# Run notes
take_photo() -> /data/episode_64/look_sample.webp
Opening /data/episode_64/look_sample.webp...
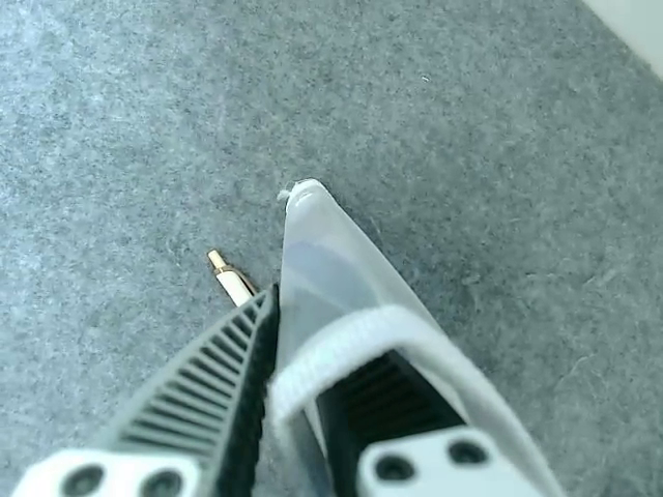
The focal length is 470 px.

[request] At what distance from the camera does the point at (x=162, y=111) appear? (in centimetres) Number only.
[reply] 27.2
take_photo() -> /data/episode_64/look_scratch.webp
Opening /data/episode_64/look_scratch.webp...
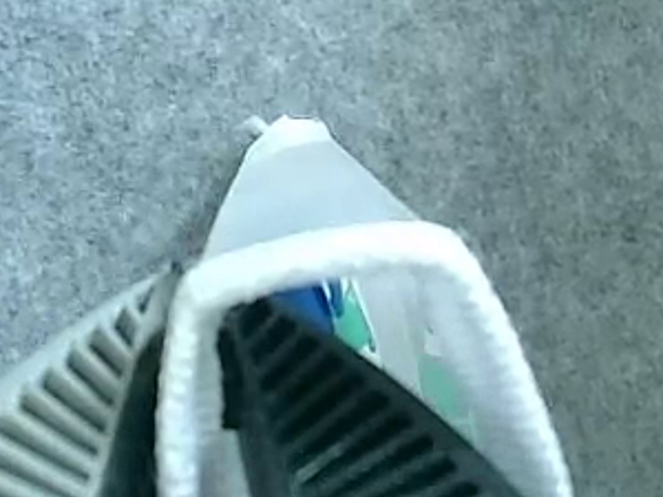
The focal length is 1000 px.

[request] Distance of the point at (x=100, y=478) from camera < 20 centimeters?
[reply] Yes.
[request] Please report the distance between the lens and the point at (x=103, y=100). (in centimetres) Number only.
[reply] 27.5
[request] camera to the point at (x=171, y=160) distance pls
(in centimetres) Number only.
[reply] 28.0
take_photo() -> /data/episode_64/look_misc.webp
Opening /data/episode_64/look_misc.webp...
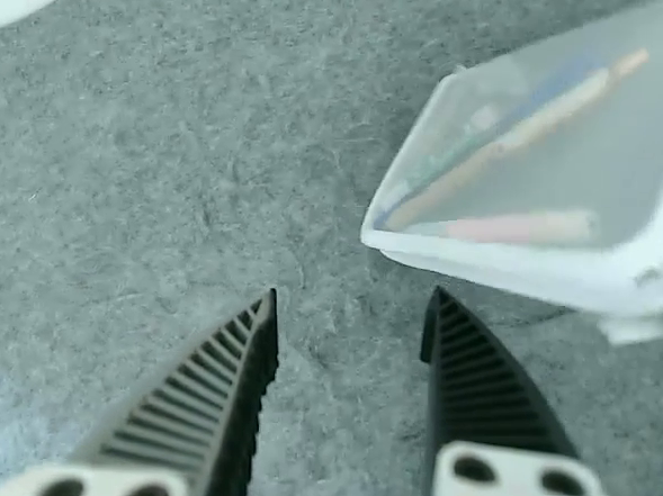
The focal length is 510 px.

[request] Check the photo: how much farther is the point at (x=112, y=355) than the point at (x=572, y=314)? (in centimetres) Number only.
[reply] 4.8
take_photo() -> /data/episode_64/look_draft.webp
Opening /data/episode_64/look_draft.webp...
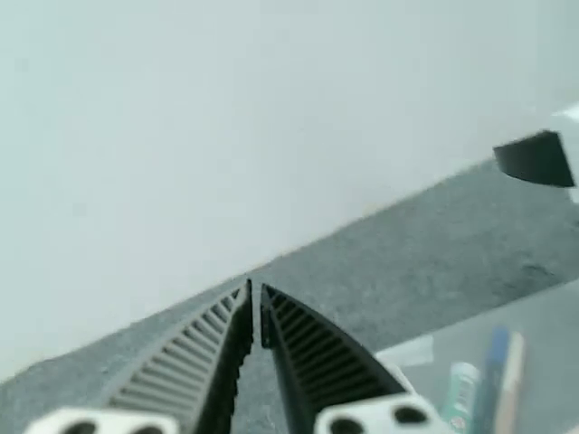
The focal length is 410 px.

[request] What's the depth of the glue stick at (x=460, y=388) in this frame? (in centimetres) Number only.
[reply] 26.8
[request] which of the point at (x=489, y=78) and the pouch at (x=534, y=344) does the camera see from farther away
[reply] point at (x=489, y=78)
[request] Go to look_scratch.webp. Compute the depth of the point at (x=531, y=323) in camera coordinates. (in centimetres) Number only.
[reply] 31.1
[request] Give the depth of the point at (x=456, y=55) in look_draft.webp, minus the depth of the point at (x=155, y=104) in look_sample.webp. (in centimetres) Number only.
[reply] 25.0
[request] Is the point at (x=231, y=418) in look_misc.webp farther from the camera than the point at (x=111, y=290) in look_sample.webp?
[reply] No.
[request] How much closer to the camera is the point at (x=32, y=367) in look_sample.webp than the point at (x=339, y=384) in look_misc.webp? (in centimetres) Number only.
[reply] 6.0
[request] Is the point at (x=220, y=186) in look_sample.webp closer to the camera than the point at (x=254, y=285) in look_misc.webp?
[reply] Yes.
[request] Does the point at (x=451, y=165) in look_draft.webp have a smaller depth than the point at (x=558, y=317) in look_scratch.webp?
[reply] No.
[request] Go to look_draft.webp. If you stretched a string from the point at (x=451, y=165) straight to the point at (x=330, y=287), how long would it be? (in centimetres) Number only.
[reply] 32.0
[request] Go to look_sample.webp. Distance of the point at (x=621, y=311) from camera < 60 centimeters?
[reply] Yes.
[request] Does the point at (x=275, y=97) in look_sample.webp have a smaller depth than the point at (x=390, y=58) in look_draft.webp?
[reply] Yes.
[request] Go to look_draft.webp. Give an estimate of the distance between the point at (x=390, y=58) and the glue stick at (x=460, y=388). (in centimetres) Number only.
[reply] 38.1
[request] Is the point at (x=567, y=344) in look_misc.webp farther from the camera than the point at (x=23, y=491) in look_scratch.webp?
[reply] Yes.
